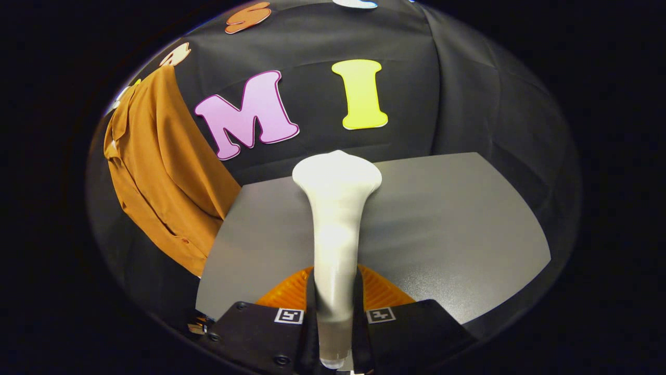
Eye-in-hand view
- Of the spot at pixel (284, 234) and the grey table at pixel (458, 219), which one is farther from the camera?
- The spot at pixel (284, 234).
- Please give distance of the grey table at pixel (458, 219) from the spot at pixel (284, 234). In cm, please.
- Approximately 23.2 centimetres.
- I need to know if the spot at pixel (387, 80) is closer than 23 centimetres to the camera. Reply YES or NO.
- NO.
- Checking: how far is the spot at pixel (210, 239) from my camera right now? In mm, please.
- Approximately 246 millimetres.
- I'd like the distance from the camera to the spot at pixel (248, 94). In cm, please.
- Approximately 43.6 centimetres.
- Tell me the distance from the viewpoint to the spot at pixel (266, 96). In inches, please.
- Approximately 18.1 inches.
